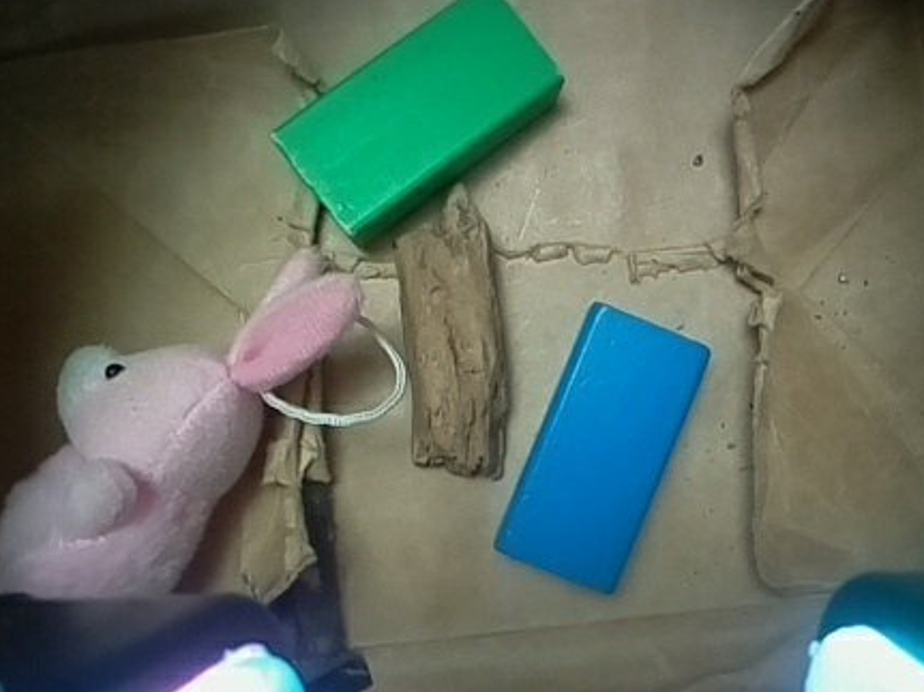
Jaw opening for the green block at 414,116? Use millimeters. 31 mm
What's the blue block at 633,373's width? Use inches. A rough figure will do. 1 in
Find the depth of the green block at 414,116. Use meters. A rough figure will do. 0.16 m
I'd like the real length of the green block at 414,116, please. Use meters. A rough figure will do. 0.06 m
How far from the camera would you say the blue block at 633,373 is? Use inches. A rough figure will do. 6 in
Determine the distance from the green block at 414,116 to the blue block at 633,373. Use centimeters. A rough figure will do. 7 cm
